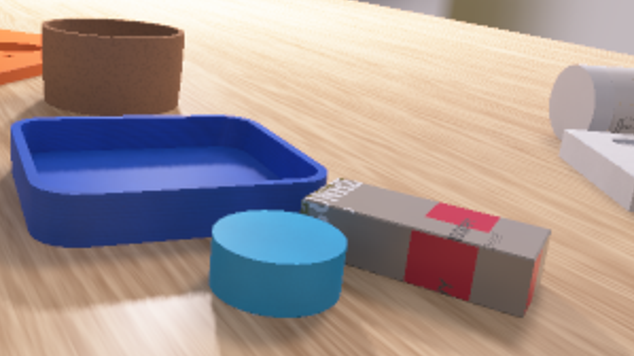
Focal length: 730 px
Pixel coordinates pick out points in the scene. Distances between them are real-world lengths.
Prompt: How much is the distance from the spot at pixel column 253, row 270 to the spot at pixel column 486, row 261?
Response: roughly 8.8 cm

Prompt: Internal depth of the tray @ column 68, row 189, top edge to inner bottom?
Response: roughly 1.8 cm

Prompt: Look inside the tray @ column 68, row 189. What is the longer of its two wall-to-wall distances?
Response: roughly 12.6 cm

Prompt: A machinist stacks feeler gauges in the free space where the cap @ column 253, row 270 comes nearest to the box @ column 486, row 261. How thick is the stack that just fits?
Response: roughly 0.9 cm

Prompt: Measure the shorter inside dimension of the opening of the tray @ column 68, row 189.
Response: roughly 11.2 cm

